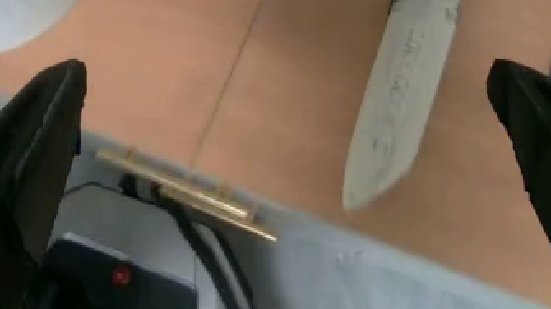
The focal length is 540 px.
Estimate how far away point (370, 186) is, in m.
0.33
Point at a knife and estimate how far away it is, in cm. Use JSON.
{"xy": [423, 13], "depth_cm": 35.9}
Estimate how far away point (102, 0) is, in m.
0.40
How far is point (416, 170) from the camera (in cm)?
34.0
